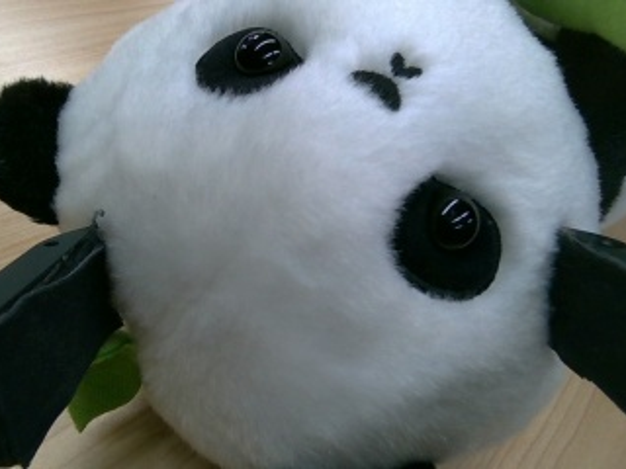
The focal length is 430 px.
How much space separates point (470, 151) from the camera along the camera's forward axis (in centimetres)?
8.5

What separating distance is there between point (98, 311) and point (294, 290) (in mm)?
39

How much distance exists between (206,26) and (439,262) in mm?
70

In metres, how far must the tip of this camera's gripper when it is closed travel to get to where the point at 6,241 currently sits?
0.12

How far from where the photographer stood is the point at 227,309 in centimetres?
8.5

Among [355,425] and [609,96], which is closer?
[355,425]

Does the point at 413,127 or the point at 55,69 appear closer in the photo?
the point at 413,127

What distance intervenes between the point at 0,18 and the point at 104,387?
248mm

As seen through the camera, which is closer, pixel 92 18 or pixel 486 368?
pixel 486 368

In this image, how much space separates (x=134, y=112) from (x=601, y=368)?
3.94 inches

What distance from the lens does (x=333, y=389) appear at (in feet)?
0.28

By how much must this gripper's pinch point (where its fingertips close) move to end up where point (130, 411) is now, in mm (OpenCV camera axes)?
(-55, 51, 11)

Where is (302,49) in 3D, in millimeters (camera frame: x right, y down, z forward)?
(-2, -37, 85)

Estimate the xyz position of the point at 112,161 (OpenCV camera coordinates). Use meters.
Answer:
(-0.039, -0.014, 0.080)

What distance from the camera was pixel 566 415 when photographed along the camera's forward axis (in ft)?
0.54

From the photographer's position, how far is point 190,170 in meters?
0.08

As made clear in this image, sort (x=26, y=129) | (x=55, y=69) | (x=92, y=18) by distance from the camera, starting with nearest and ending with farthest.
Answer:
(x=26, y=129), (x=55, y=69), (x=92, y=18)

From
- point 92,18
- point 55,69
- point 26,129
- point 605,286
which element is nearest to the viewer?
point 605,286

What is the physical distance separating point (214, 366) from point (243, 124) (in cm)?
5.1

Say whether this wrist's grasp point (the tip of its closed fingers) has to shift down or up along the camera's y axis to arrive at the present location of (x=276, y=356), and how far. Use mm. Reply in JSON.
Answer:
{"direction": "down", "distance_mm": 22}

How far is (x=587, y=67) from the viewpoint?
4.33 inches

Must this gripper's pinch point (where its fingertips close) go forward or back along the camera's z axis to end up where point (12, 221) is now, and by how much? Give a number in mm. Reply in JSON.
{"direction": "forward", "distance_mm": 39}

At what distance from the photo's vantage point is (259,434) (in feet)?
0.29

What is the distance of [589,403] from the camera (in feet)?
0.56

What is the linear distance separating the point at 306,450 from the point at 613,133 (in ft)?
0.35

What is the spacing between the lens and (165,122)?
0.09m

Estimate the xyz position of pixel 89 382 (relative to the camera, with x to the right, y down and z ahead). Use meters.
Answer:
(-0.048, 0.031, 0.086)
